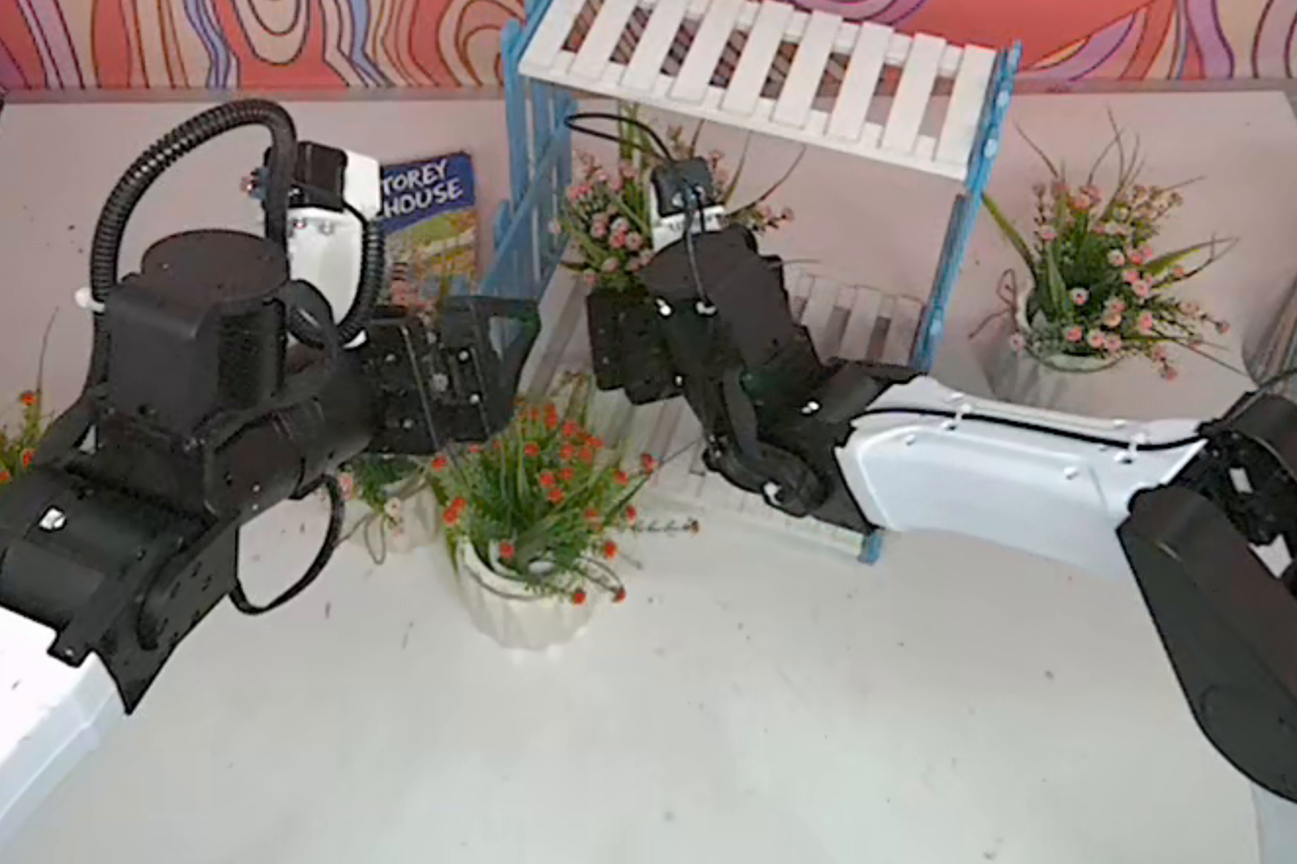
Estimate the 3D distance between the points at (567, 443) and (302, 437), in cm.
25.0
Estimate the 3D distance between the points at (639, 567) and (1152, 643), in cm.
43.5
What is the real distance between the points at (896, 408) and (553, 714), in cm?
34.9
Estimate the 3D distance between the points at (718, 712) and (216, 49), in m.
0.69
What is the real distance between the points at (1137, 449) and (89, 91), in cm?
97.6
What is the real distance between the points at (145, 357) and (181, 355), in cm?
1.7
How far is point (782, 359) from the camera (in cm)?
74.7
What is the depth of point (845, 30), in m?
0.89
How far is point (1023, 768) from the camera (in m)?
0.87
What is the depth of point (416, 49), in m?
1.23
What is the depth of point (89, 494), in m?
0.54
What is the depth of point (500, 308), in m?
0.67
